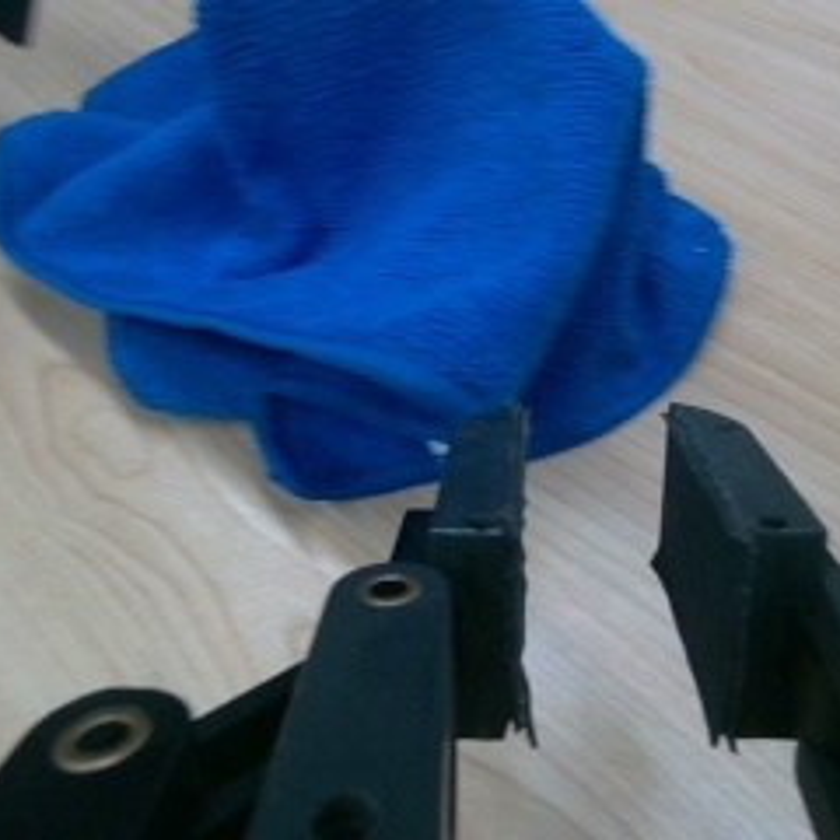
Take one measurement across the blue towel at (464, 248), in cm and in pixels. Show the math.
Physical size: about 17.9 cm
Opposite edges: (1, 248), (726, 248)
Size in pixels = 726 - 1 = 725 px
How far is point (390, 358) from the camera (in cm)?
12.5
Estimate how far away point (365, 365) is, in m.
0.124
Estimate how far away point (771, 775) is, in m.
0.132
